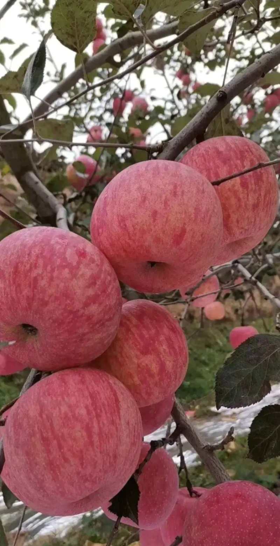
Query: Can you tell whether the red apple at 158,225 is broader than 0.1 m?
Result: Nope
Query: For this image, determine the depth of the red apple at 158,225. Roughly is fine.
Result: 0.33 m
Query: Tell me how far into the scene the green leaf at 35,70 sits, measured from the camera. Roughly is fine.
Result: 0.41 m
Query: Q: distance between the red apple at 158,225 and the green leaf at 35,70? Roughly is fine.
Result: 0.17 m
